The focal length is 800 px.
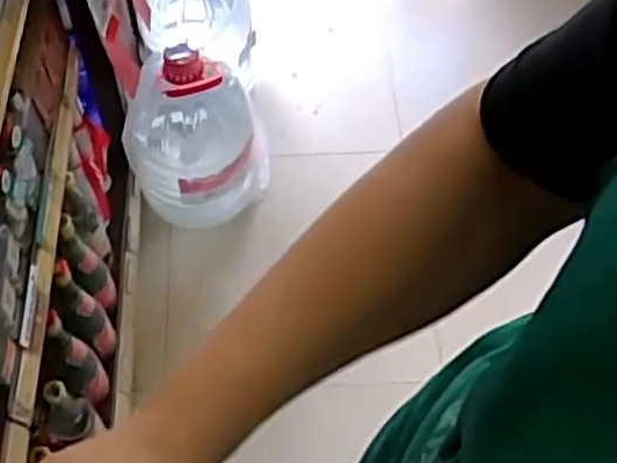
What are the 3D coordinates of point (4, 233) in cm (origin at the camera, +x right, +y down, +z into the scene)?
(-37.0, 0.4, 94.3)

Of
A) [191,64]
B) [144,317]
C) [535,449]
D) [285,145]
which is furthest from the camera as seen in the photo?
[285,145]

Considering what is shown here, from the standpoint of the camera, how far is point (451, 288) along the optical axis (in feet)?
1.439

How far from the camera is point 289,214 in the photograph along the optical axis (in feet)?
5.708

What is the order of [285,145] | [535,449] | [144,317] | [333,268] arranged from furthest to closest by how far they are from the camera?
[285,145] → [144,317] → [333,268] → [535,449]

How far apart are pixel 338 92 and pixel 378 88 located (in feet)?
0.385

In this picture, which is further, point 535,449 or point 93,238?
point 93,238

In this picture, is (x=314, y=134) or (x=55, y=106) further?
(x=314, y=134)

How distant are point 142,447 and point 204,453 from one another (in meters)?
0.030

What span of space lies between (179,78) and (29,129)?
1.163 ft

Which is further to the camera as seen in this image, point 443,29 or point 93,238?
point 443,29

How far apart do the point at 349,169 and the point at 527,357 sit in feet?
4.728

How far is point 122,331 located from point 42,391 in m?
0.327

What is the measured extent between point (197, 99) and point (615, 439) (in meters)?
1.100

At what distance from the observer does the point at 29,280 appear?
1.011 m

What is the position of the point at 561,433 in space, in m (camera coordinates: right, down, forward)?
(0.085, 0.068, 0.302)

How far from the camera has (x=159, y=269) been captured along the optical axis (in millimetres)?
1543

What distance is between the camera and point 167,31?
213.5 cm

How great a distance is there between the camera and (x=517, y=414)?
33.3cm

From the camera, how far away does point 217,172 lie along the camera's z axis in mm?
1445

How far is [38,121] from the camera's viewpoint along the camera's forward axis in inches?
41.47

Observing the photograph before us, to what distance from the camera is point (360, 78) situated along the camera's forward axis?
6.256 feet

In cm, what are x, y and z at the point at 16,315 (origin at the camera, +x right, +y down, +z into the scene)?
(-35.7, 10.3, 96.0)
